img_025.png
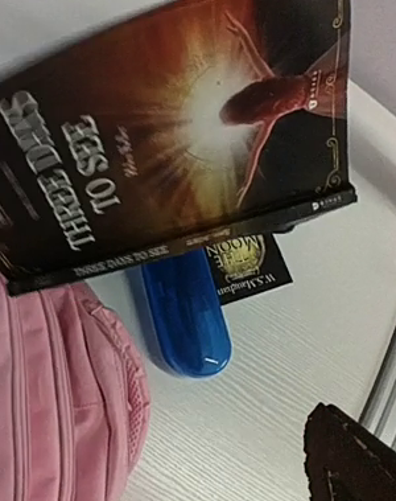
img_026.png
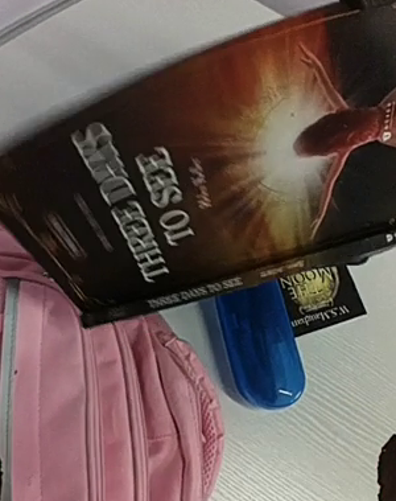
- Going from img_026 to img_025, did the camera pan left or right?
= right
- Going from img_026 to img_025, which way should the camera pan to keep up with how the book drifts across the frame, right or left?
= left
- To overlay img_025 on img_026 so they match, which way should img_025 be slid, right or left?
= right
